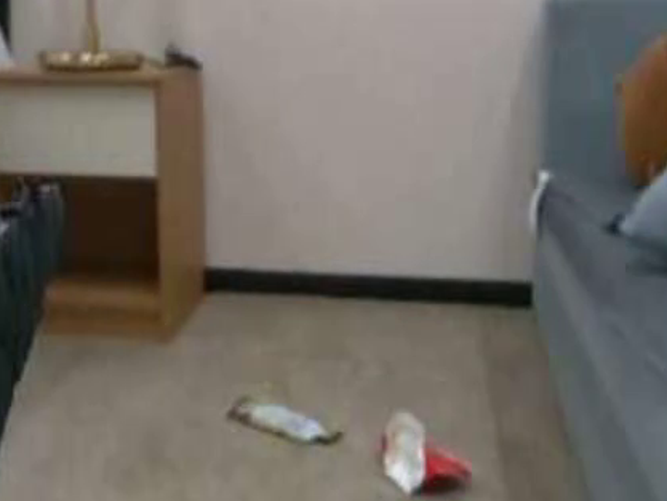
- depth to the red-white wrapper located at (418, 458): 1208 millimetres.
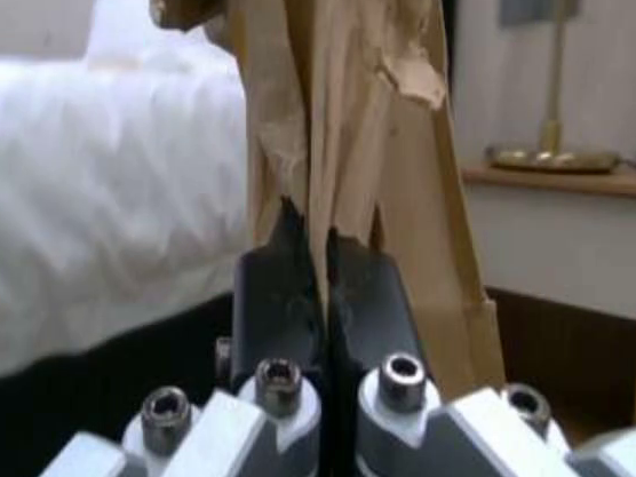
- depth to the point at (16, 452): 592 millimetres.
